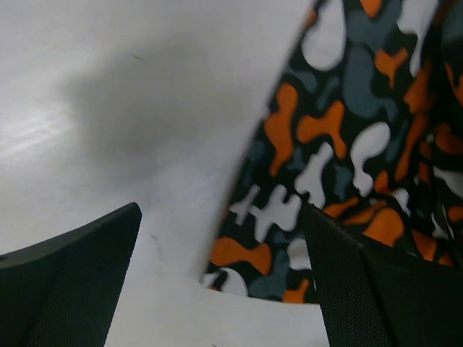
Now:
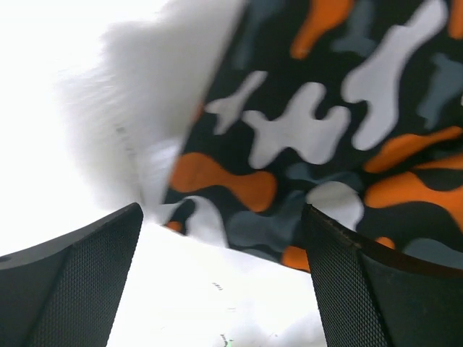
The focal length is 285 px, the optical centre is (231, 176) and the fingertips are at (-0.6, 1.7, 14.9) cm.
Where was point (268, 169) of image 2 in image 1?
[265, 241]
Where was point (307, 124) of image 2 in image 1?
[280, 207]
